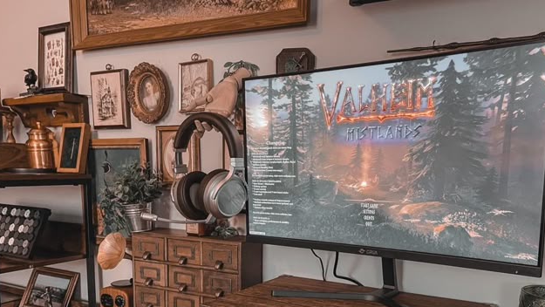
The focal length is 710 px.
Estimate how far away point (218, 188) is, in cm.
115.3
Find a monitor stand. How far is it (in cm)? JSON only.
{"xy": [377, 297], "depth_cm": 121.1}
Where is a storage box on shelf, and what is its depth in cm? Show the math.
Location: (189, 270)
Opposite edges: (133, 276), (261, 263)
Apparent size = √((261 - 133)² + (276 - 263)²) = 129 px
Physical size ≈ 25.9 cm
Distance = focal length · physical size / apparent size = 710 · 25.9 / 129 = 142.6 cm
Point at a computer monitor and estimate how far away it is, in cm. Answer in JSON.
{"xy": [409, 157], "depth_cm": 113.7}
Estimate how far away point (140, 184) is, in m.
1.538
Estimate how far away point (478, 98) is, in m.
1.070
